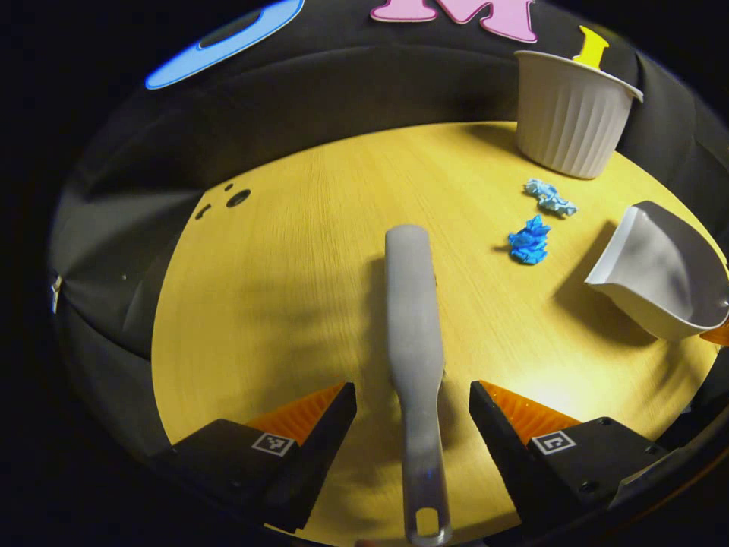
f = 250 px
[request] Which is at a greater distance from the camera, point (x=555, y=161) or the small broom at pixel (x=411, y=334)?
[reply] The farther one is point (x=555, y=161).
